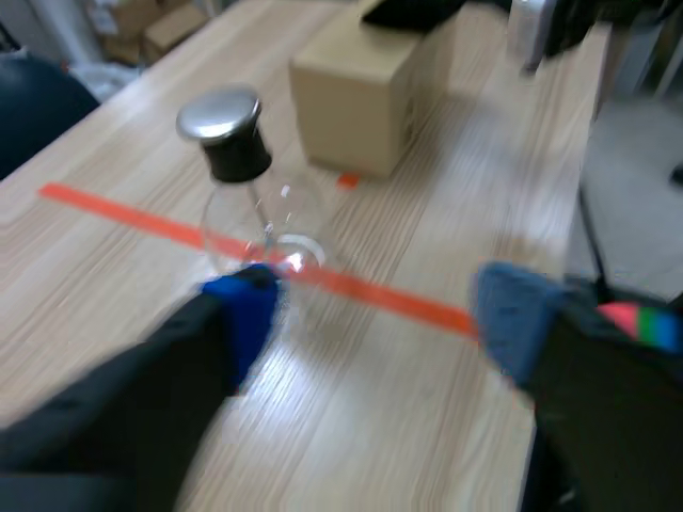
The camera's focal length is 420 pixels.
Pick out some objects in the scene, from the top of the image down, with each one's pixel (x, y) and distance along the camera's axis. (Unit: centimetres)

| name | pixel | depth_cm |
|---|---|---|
| brown cardboard box | [174, 28] | 192.8 |
| brown cardboard box | [126, 51] | 195.1 |
| brown cardboard box | [362, 95] | 35.1 |
| black chair | [40, 101] | 54.2 |
| clear glass bottle | [254, 213] | 27.0 |

